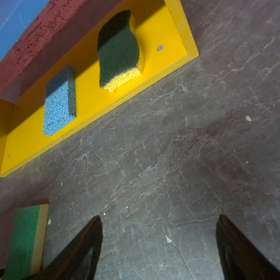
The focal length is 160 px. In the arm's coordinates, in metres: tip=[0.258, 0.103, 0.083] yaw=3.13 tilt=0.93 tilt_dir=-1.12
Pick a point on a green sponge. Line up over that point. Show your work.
Green sponge: at (26, 240)
Spot straight below the gripper: (195, 214)
Gap right in the image ~ -0.270 m
Gap up in the image ~ -0.047 m
Image right, in the arm's axes = (cos(yaw), sin(yaw)) = (cos(3.13), sin(3.13)) = (-1.000, 0.012)
Image up, in the arm's axes = (-sin(yaw), cos(yaw)) = (-0.012, -1.000)
Move = gap right * image right + gap up * image up = -0.270 * (-1.000, 0.012) + (-0.047) * (-0.012, -1.000) = (0.271, 0.044) m
Goal = tip + move = (0.258, 0.103) + (0.271, 0.044) = (0.529, 0.147) m
Length of the move = sqrt(0.271**2 + 0.044**2) = 0.275 m
Already lined up (within 0.02 m)? 0.275 >= 0.02, so no
